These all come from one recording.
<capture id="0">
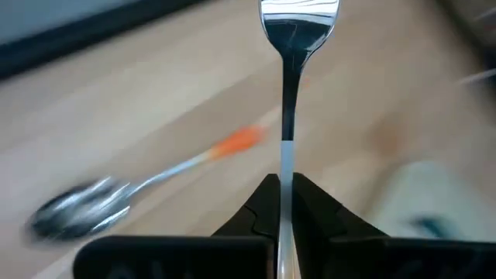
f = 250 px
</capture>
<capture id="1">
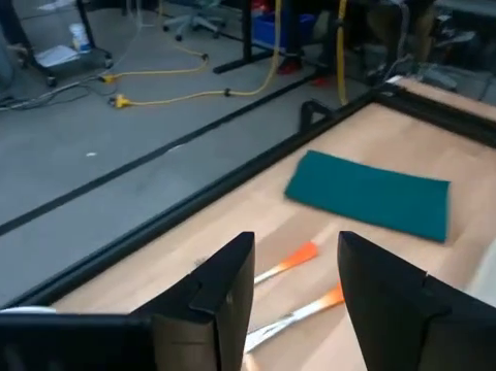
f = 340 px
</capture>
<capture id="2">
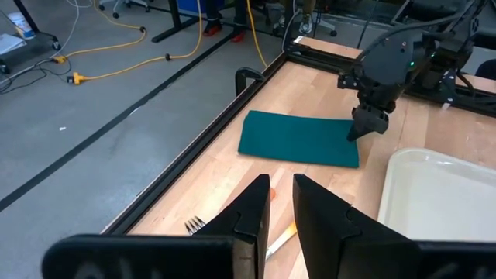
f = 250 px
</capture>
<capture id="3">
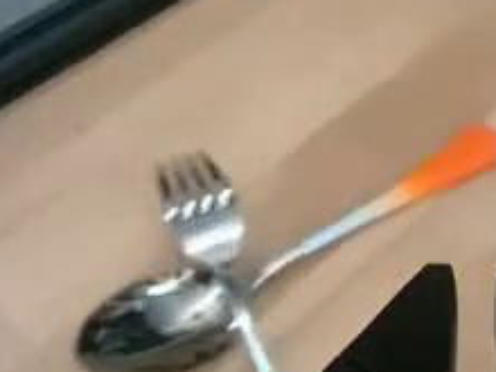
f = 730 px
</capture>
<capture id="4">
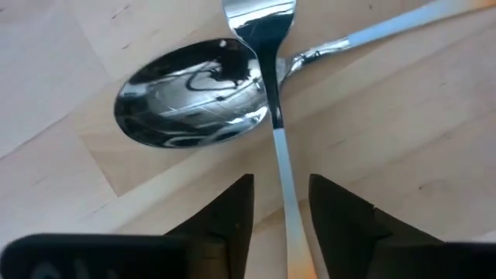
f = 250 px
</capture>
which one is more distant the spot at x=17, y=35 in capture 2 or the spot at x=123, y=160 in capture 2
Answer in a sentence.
I'd go with the spot at x=17, y=35 in capture 2.
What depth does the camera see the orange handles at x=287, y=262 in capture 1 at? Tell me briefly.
41.9 cm from the camera.
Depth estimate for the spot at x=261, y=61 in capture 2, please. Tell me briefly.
Somewhere near 251.6 cm.
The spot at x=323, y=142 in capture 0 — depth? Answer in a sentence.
The camera is 30.2 cm from the spot at x=323, y=142 in capture 0.
